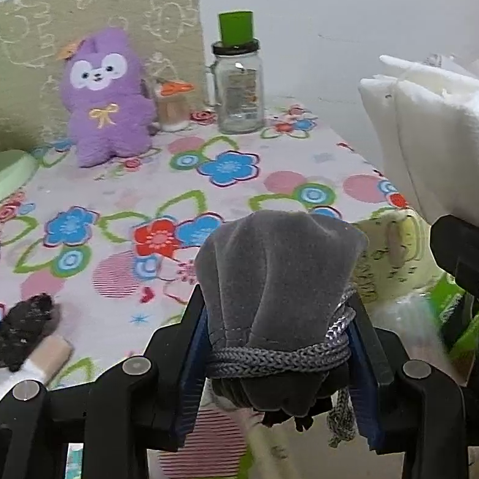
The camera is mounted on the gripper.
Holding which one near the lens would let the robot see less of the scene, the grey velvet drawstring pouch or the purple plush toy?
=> The purple plush toy.
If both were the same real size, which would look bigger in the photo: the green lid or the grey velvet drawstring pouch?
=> The grey velvet drawstring pouch.
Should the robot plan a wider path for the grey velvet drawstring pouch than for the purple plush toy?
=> No.
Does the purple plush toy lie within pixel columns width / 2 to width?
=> No.
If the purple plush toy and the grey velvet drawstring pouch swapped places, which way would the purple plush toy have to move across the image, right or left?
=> Right.
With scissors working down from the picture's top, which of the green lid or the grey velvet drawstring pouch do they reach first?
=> The green lid.
